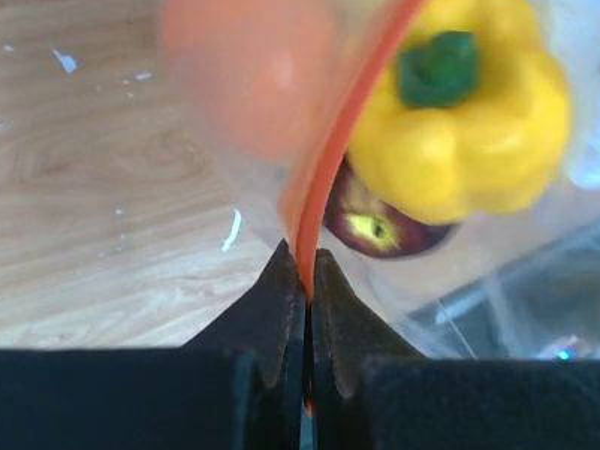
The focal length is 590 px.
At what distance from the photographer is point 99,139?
32.3 cm

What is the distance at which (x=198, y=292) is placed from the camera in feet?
1.199

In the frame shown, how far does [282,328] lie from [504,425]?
0.197ft

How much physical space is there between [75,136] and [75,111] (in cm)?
1.4

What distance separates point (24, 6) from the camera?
0.968 ft

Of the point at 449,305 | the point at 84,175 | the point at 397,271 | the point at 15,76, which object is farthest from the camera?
the point at 449,305

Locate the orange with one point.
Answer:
[249, 42]

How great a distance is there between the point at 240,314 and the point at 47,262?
254 mm

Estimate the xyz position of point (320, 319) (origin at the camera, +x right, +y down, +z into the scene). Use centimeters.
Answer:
(0.3, 1.5, 9.5)

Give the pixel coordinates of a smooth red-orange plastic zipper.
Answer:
[359,78]

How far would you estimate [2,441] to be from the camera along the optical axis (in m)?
0.032

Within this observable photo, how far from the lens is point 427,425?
3.3 centimetres

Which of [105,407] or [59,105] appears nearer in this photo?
[105,407]

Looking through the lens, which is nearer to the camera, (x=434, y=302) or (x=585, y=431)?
(x=585, y=431)

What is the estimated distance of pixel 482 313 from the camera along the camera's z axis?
19.90 inches

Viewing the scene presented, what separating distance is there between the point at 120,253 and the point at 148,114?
8.2cm

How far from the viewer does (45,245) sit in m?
0.316

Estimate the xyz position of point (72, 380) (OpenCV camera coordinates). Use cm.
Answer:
(-1.3, 0.9, 3.4)

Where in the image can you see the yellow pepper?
(466, 118)

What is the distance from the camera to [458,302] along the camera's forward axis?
19.13 inches
